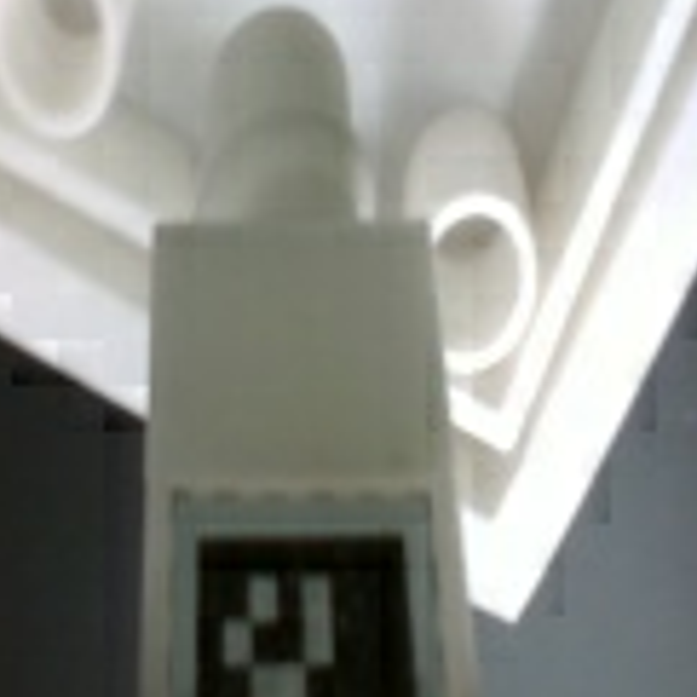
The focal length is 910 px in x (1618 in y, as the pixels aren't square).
Distance from camera: which is greater, pixel (66, 239) or pixel (48, 469)?
1: pixel (66, 239)
2: pixel (48, 469)
2
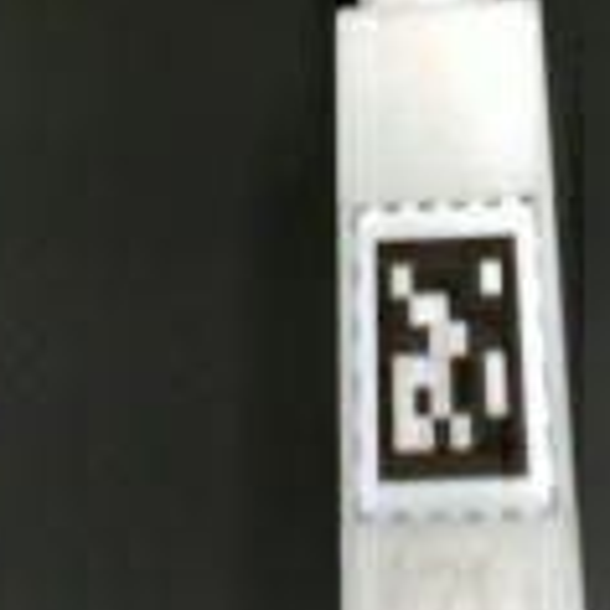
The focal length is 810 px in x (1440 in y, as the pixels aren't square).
Distance from camera: which is greater, pixel (488, 586) or pixel (64, 307)?
1: pixel (64, 307)
2: pixel (488, 586)
1
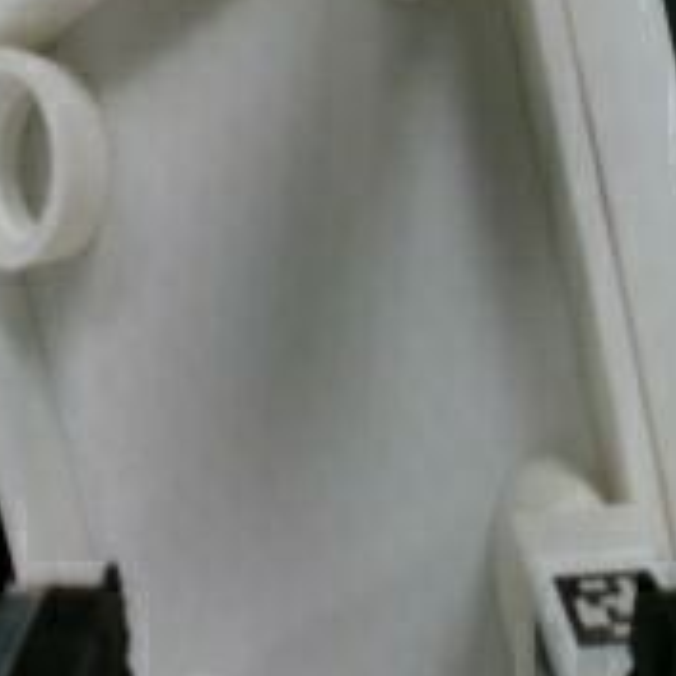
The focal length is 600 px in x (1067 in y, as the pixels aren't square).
Distance from camera: which is greater, the slab @ (288, 311) or the tagged leg @ (593, 601)?
1: the tagged leg
2: the slab
2
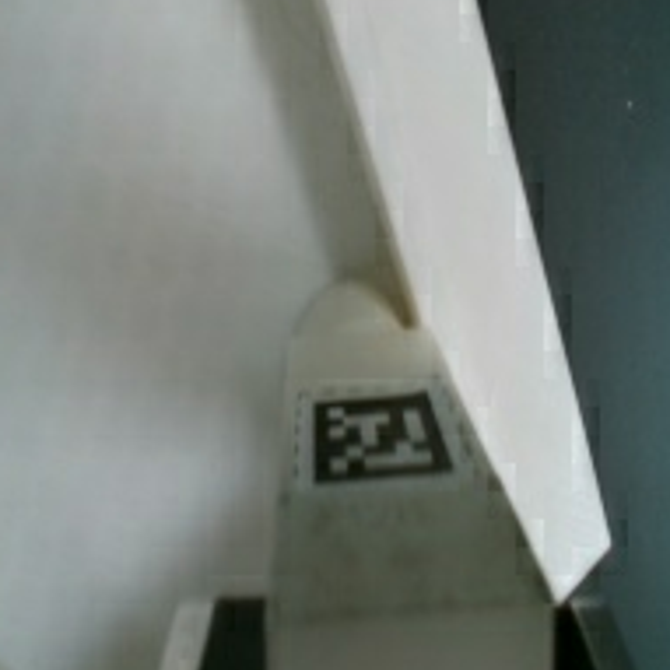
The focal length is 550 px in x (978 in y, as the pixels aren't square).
Distance from camera: which is greater, pixel (40, 99) or pixel (243, 577)?
1: pixel (243, 577)
2: pixel (40, 99)
1
